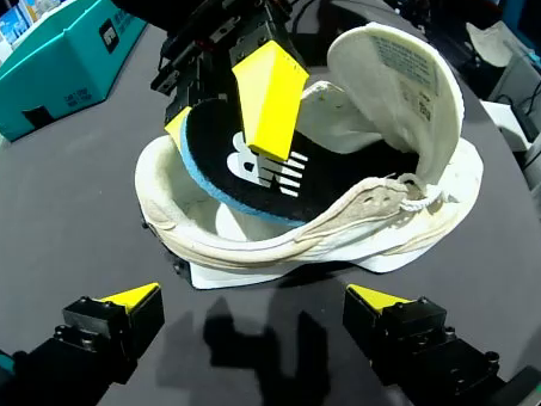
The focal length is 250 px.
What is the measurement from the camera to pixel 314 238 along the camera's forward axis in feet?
0.395

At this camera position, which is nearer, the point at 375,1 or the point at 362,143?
the point at 362,143

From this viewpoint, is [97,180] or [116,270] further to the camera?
[97,180]

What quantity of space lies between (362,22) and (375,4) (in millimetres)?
172

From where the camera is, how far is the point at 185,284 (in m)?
0.198

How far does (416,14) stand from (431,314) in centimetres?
302.2

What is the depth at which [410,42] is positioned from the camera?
66 mm

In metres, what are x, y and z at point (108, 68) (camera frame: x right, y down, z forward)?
(-0.266, -0.220, 0.309)

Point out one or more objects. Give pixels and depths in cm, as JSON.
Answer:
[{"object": "insole", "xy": [250, 170], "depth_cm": 10.6}]

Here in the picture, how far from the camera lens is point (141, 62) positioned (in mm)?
352

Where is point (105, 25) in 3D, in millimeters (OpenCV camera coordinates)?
(-275, -297, 276)

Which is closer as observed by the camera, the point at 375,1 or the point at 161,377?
the point at 161,377

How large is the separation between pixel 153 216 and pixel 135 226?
0.414 feet

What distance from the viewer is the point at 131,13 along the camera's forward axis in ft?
0.344

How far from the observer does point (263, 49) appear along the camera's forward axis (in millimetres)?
82

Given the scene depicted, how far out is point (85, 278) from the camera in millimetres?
199

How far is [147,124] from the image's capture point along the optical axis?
280 mm

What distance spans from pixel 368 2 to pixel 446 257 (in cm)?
61.5
